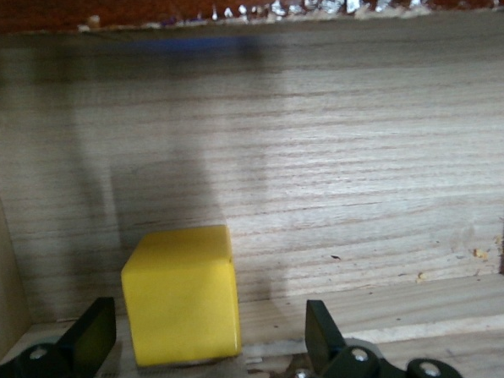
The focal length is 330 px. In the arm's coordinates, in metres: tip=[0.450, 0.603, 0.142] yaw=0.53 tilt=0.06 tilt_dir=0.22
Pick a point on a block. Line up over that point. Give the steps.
Block: at (185, 293)
Where the gripper would land: (213, 308)
Gap right in the picture ≈ -0.012 m
Gap up in the picture ≈ 0.017 m
Picture right, in the arm's axes = (cos(yaw), sin(yaw)) = (cos(0.53), sin(0.53)) = (0.863, 0.506)
Picture up, in the arm's axes = (-sin(yaw), cos(yaw)) = (-0.506, 0.863)
Move = gap right · picture right + gap up · picture up = -0.012 · (0.863, 0.506) + 0.017 · (-0.506, 0.863) = (-0.019, 0.009) m
Target = tip + move = (0.450, 0.603) + (-0.019, 0.009) = (0.431, 0.612) m
Distance to move = √((-0.019)² + 0.009²) = 0.021 m
Already lined up (within 0.02 m)? 0.021 ≥ 0.02, so no
